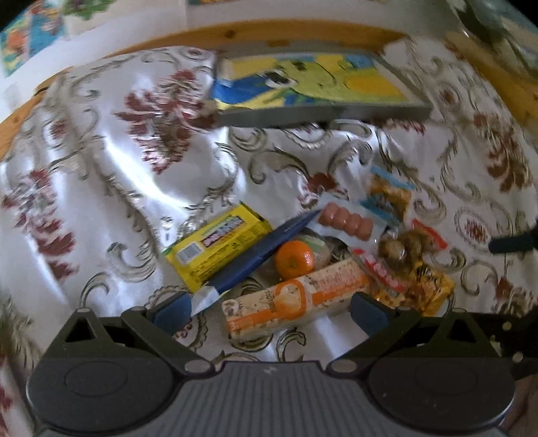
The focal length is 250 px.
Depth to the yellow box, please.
Maybe 24.9 cm.
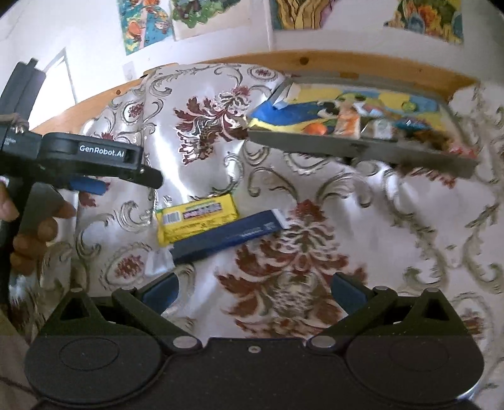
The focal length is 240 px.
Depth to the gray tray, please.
Maybe 28.1 cm.
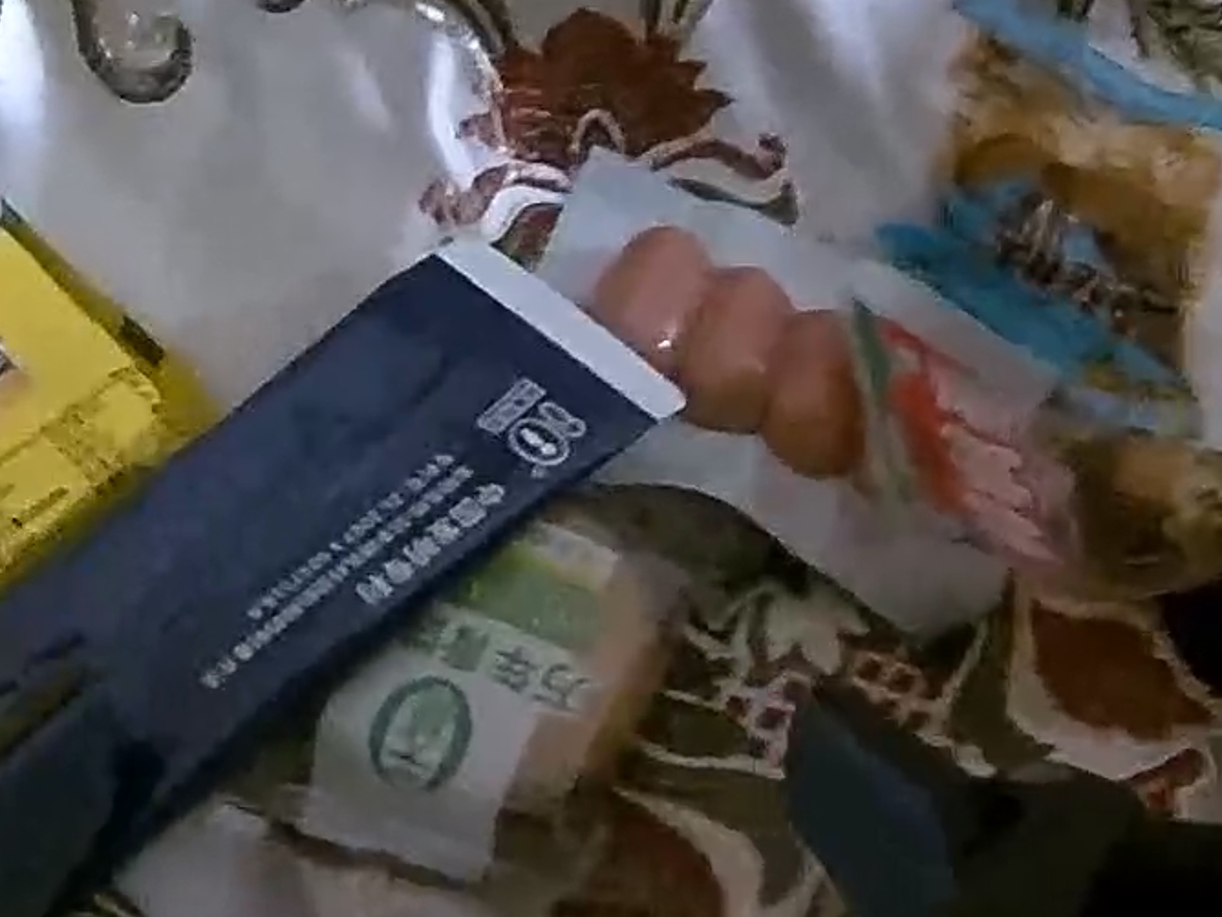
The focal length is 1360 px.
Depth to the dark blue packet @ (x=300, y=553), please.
Maybe 17.1 cm.
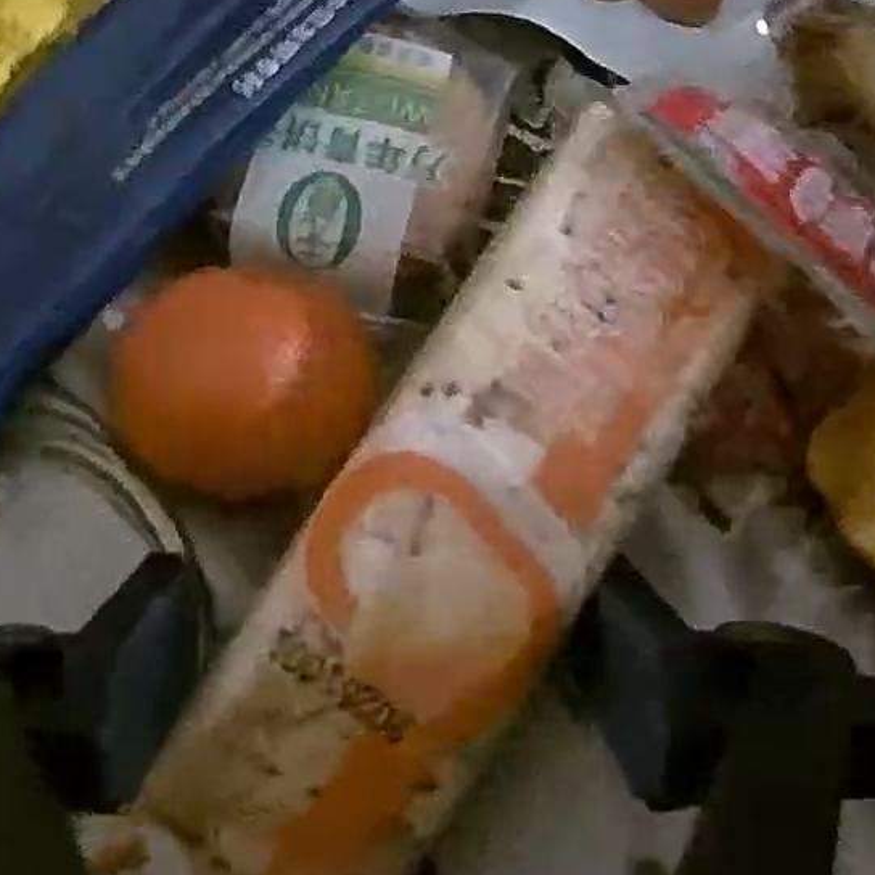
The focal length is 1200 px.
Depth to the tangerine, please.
Maybe 15.8 cm.
